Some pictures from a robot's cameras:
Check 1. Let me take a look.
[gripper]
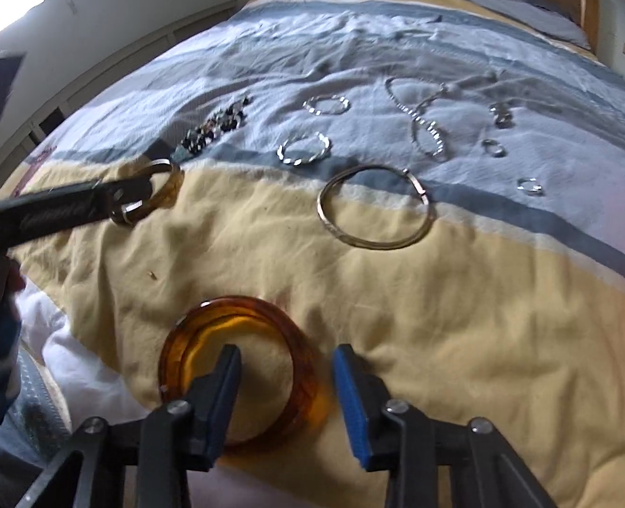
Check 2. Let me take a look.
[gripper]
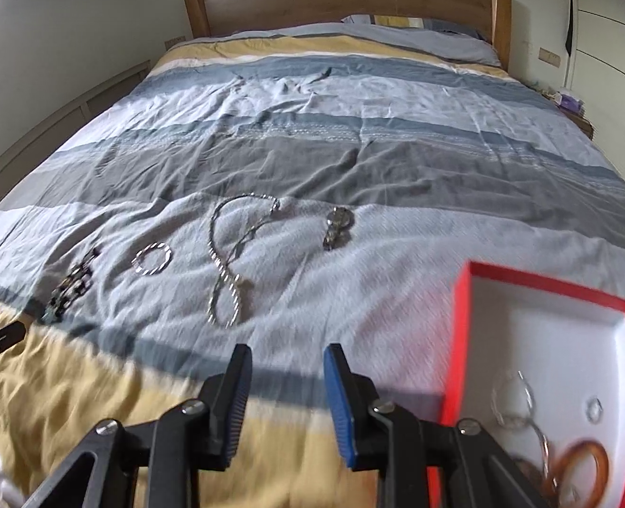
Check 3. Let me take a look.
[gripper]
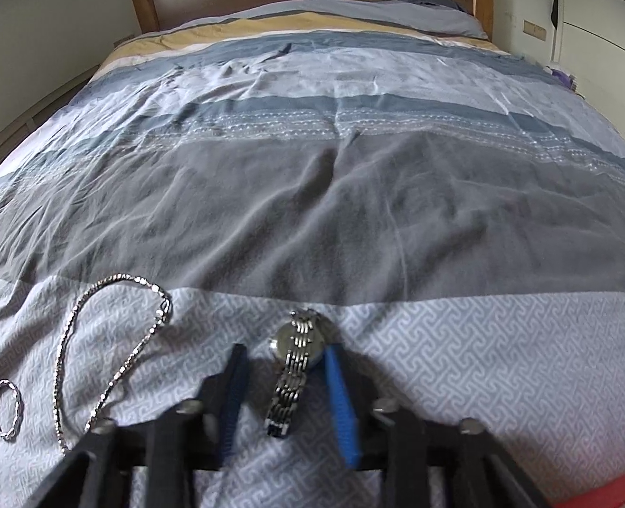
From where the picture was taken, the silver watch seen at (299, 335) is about 4.4 inches away.
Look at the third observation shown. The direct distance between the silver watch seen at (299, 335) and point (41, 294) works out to 6.8 inches.
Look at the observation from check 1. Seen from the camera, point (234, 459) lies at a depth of 3.9 inches.
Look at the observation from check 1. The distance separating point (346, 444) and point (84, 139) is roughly 21.8 inches.
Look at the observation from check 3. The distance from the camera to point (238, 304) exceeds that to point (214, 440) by 2.6 inches.
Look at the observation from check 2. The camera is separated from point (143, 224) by 11.7 inches.
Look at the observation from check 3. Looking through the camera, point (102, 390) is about 3.8 inches away.
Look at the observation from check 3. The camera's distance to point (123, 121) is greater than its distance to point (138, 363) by 8.8 inches.
